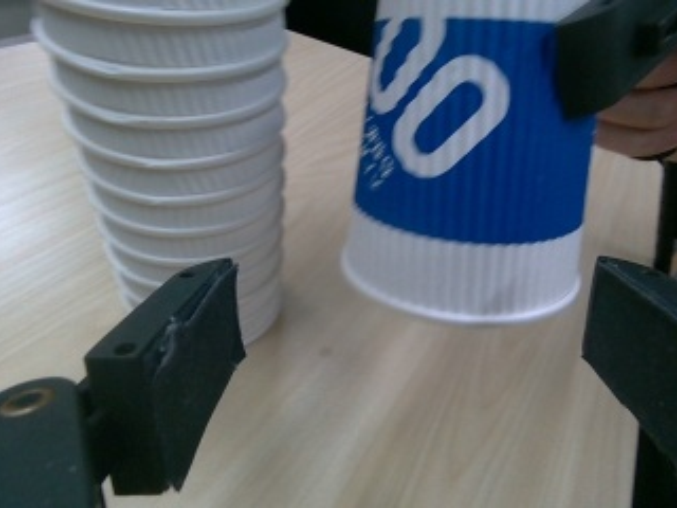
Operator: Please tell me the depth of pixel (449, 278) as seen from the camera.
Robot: 12.1 cm
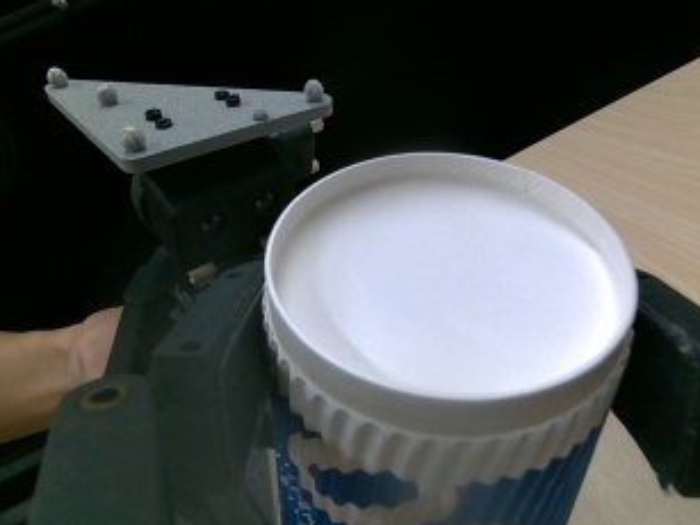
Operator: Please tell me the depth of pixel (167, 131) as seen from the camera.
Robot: 14.0 cm
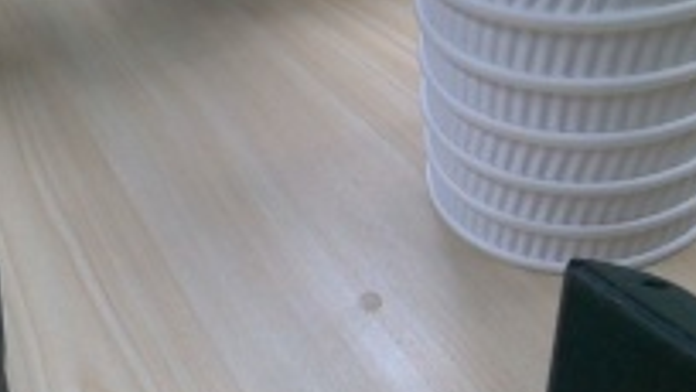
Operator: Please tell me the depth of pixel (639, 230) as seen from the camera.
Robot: 19.4 cm
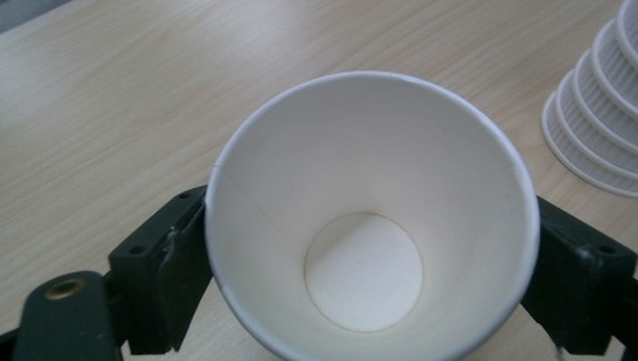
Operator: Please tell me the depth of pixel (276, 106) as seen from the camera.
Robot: 8.9 cm
